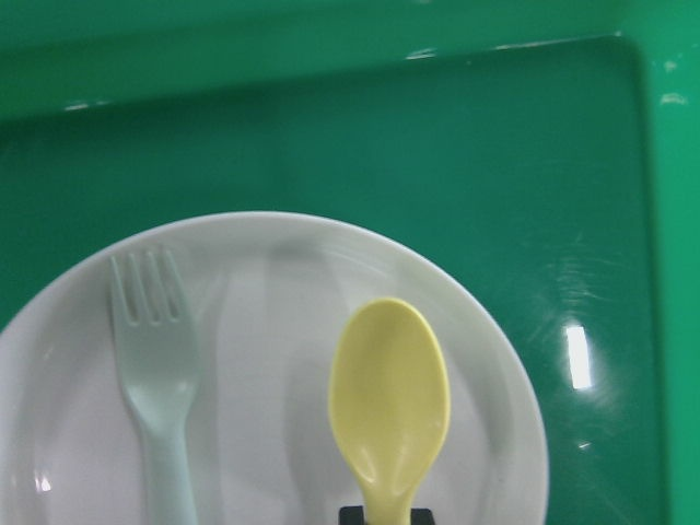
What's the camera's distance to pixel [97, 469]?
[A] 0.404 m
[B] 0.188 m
[B] 0.188 m
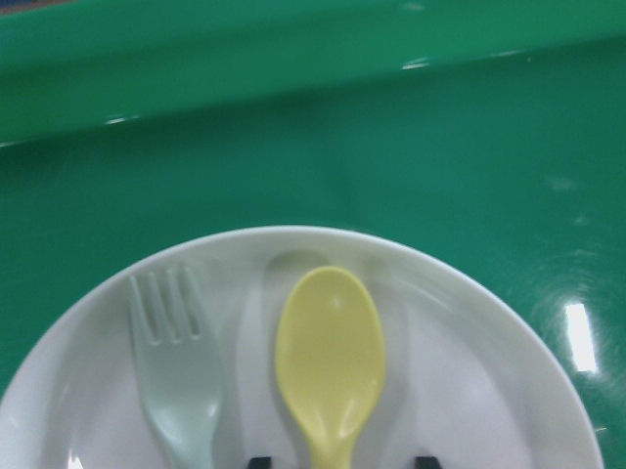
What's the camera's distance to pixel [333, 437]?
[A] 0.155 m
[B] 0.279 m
[A] 0.155 m
